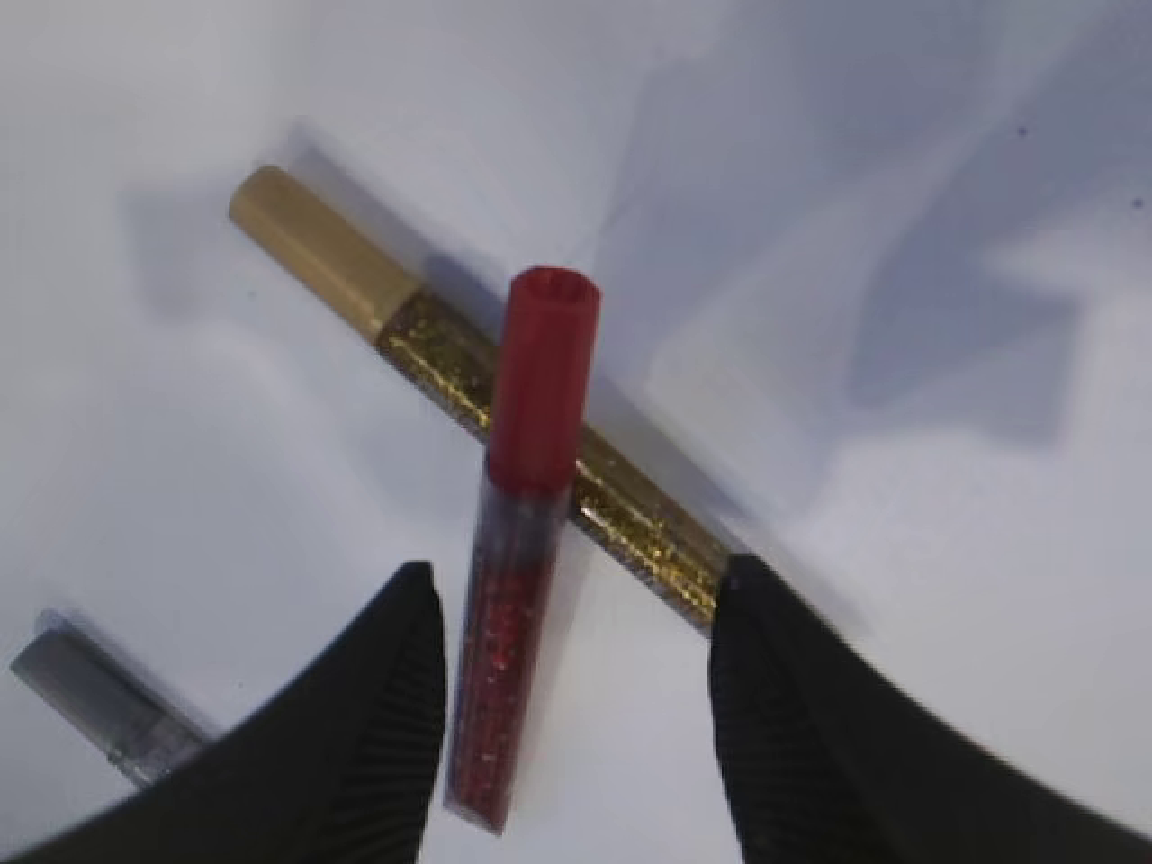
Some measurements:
Input: Width of the red glitter glue pen at pixel <517, 539> please. Tell me briefly.
Output: I'd say 0.6 in.
Input: dist the gold glitter glue pen at pixel <470, 368> to the red glitter glue pen at pixel <517, 539>? Tell me briefly.
Output: Close to 1.1 in.
Input: Where along the depth axis is the red glitter glue pen at pixel <517, 539>, counting from the camera? Tell me briefly.
Output: It's roughly 5.5 in from the lens.
